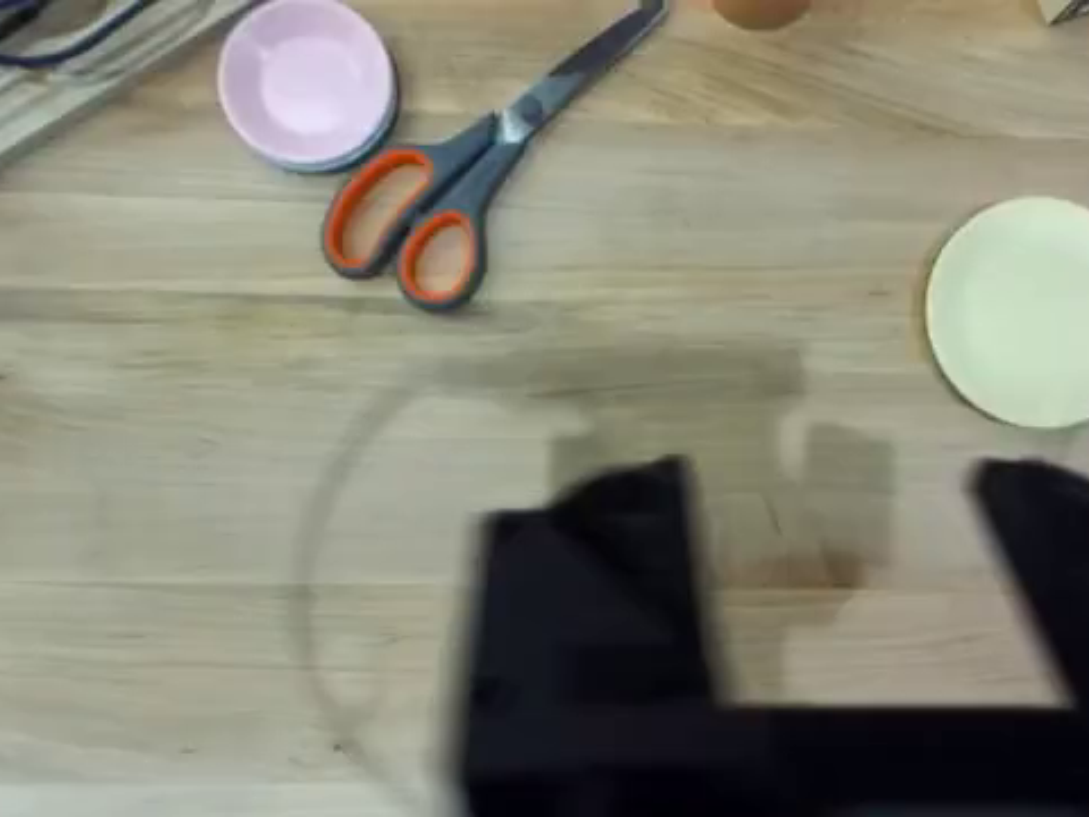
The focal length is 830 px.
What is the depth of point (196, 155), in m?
0.400
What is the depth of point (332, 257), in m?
0.388
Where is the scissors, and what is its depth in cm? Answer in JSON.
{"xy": [466, 166], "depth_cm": 39.6}
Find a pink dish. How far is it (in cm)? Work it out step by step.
Location: (305, 66)
Edges: (218, 85), (393, 85)
Size in the image = 393 − 218 = 175 px
True size ≈ 8.1 cm
Distance = focal length × true size / size in the image = 830 × 8.1 / 175 = 38.4 cm
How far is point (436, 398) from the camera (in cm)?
40.0
